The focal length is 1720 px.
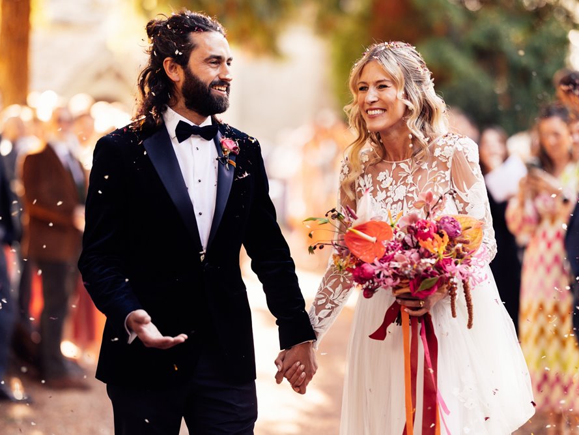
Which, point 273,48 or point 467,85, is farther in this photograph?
point 467,85

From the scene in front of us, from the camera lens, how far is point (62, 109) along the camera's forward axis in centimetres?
1699

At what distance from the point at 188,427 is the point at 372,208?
154 cm

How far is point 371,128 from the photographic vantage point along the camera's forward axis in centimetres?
805

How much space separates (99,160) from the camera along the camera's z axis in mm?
6971

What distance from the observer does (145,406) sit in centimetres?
686

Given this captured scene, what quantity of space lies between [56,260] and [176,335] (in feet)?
29.6

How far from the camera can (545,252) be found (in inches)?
579

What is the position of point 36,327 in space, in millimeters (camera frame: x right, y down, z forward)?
(-2471, 1076, 16835)

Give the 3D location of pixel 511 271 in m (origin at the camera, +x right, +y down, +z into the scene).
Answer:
(2.09, 0.51, 16.17)

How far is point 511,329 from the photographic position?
8.08m

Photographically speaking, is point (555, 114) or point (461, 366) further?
point (555, 114)

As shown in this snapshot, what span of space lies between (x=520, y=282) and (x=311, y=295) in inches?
384

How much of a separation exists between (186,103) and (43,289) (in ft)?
28.6

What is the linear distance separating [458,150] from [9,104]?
34.9 feet

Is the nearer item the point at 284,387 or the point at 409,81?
the point at 409,81

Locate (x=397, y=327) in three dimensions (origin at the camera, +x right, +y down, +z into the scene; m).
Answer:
(0.50, 0.51, 8.01)

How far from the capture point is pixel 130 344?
22.7ft

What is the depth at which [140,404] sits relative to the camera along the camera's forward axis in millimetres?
6857

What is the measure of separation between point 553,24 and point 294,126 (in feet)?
98.2

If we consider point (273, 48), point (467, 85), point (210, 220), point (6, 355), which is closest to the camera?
point (210, 220)

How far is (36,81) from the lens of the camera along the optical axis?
42.1m

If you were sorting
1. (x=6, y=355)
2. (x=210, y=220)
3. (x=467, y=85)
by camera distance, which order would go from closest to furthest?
1. (x=210, y=220)
2. (x=6, y=355)
3. (x=467, y=85)
